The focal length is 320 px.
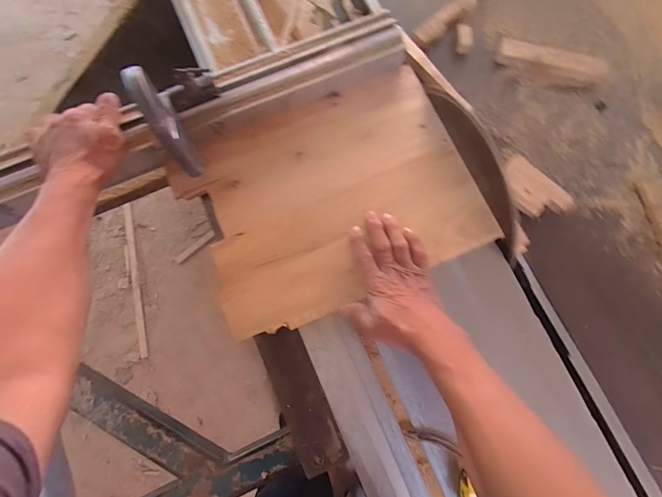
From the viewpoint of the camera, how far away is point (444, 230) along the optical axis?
0.45 m

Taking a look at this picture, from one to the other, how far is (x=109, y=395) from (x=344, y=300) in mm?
370

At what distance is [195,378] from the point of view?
1286mm

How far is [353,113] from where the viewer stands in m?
0.48

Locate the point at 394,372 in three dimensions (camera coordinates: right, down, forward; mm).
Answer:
(85, 166, 432)

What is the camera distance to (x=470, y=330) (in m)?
0.45

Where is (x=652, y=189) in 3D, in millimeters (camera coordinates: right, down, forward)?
(467, -85, 472)

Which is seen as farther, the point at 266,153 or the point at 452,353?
the point at 266,153

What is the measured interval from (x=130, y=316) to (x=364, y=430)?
122.1cm

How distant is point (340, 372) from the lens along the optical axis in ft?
1.41

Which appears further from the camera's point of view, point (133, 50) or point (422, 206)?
point (133, 50)

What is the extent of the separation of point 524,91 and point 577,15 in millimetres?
164

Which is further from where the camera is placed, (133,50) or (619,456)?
(133,50)

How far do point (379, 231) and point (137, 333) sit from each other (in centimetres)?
122.4

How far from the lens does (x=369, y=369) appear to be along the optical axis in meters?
0.43

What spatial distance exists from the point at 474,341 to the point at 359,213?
23.4 centimetres

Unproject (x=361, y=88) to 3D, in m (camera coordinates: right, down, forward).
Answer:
(0.045, -0.238, 0.483)

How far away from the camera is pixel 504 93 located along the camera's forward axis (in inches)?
20.10

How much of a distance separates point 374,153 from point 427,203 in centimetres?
10.3

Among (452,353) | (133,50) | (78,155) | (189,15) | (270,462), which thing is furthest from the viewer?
(133,50)

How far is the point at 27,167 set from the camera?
1.390ft

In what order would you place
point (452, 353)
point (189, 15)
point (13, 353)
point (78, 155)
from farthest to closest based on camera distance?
point (189, 15), point (78, 155), point (452, 353), point (13, 353)

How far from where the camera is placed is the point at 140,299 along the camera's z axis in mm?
1300
